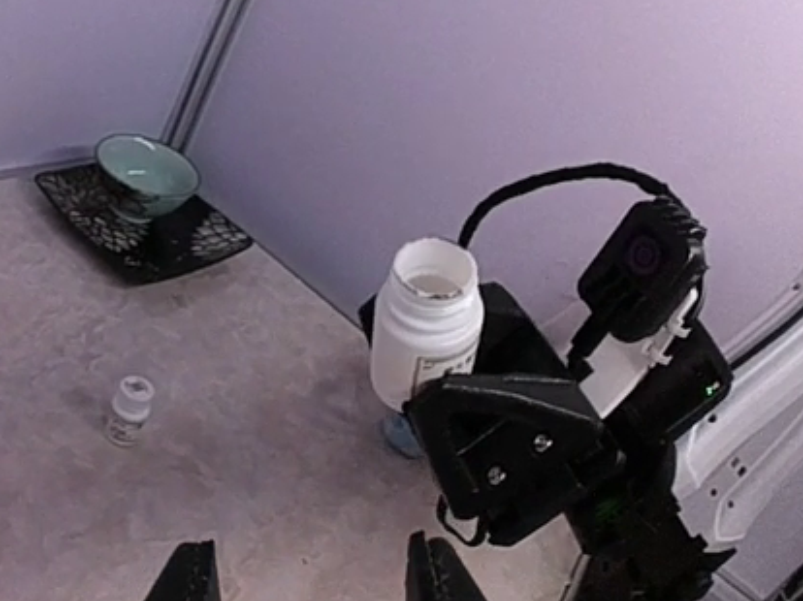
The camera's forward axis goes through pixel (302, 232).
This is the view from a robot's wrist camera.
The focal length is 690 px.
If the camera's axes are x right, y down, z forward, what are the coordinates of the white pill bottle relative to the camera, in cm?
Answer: (3.6, 2.2, 19.4)
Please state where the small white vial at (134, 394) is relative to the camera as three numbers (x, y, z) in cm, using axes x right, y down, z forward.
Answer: (-12.2, 11.8, 47.8)
